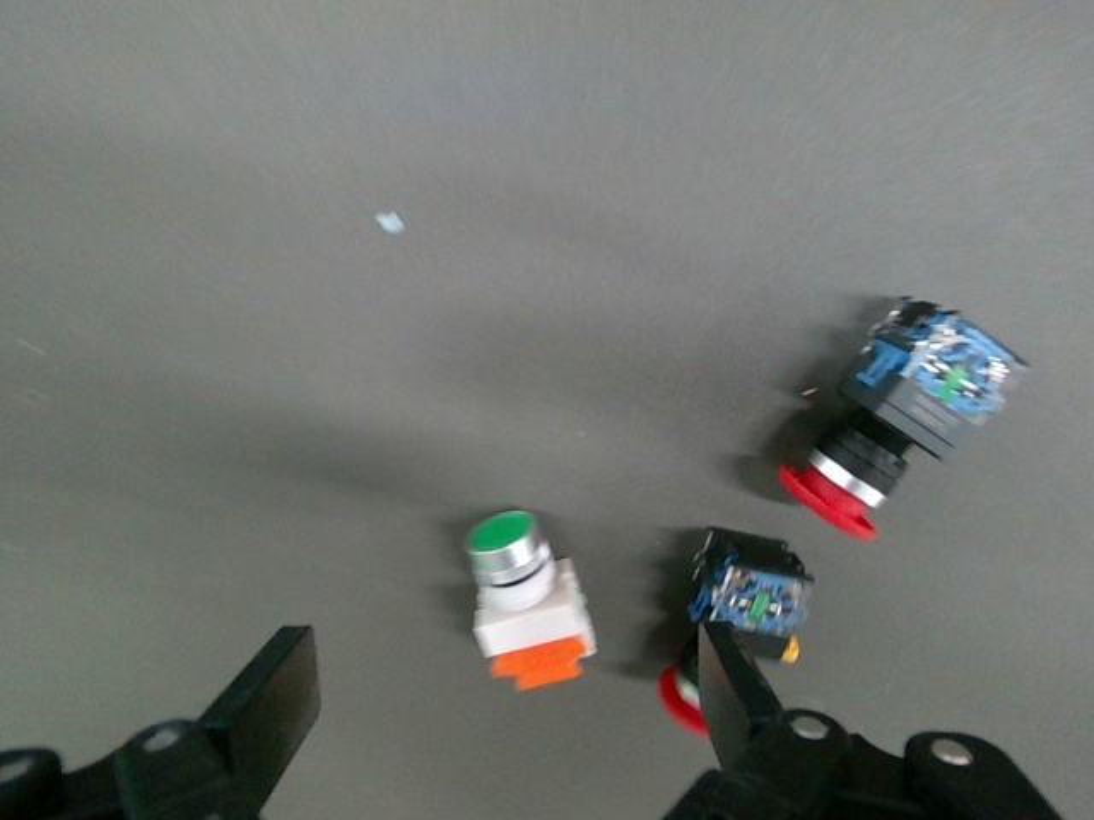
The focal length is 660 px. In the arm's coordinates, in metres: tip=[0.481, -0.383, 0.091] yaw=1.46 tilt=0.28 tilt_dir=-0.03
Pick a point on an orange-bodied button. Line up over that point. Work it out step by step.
Orange-bodied button: at (532, 590)
Going straight down, the gripper lands at: (517, 490)
Error right in the image ~ 0.005 m
Error up in the image ~ -0.027 m
Image right, in the arm's axes = (cos(yaw), sin(yaw)) = (cos(1.46), sin(1.46)) = (0.111, 0.994)
Image up, in the arm's axes = (-sin(yaw), cos(yaw)) = (-0.994, 0.111)
Move = error right * image right + error up * image up = 0.005 * (0.111, 0.994) + (-0.027) * (-0.994, 0.111) = (0.027, 0.002) m
New position = tip + move = (0.481, -0.383) + (0.027, 0.002) = (0.508, -0.381) m
Distance to move = sqrt(0.027**2 + 0.002**2) = 0.027 m
Lined up to begin with (within 0.02 m)? 0.027 >= 0.02, so no
